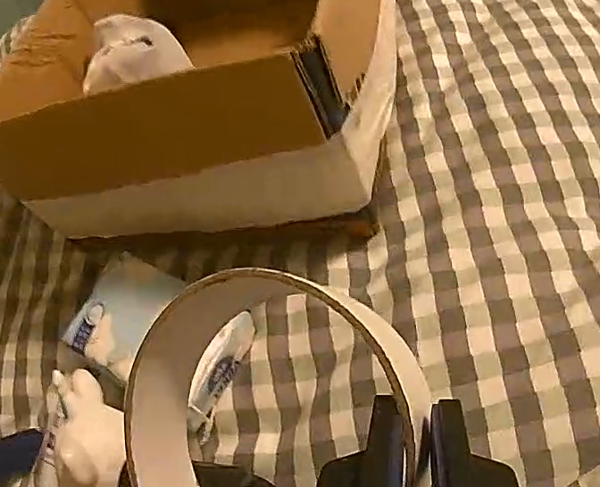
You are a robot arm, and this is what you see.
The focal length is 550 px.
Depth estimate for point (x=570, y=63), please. ~261 millimeters
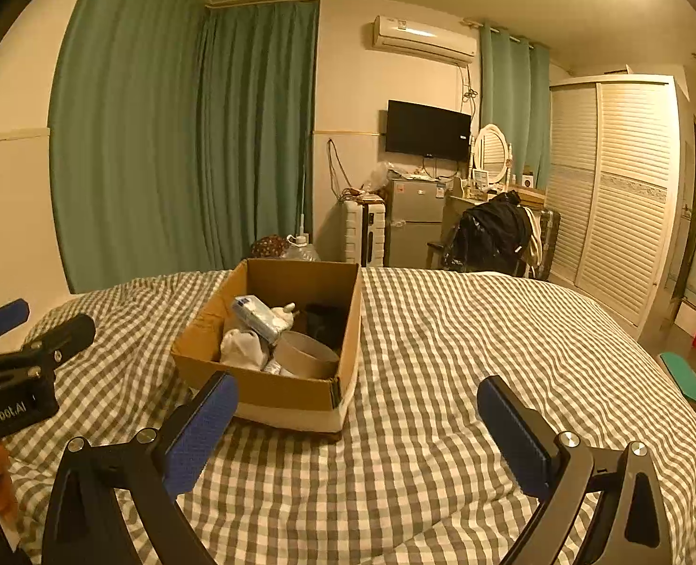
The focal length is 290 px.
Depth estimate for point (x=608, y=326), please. ~475 millimeters
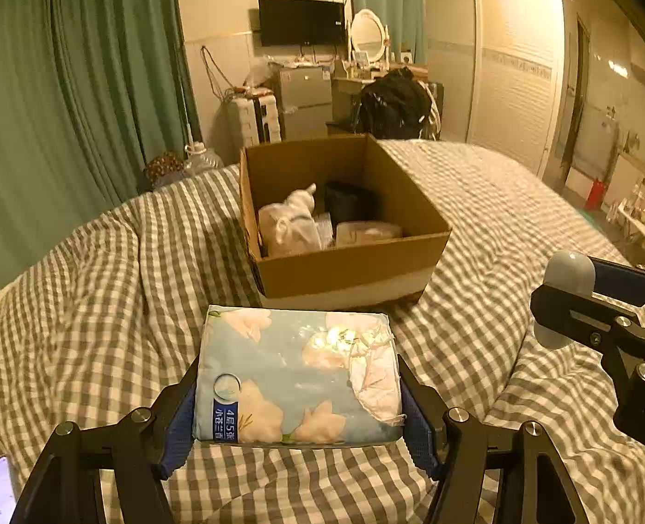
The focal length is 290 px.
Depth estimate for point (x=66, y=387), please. ~146 millimeters
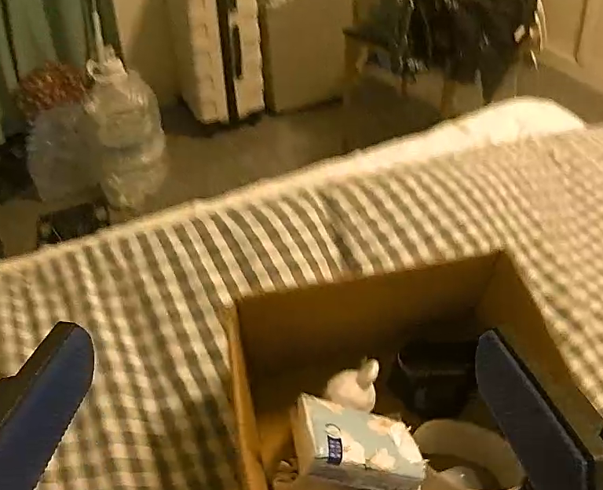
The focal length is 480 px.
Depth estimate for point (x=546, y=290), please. ~412 millimeters
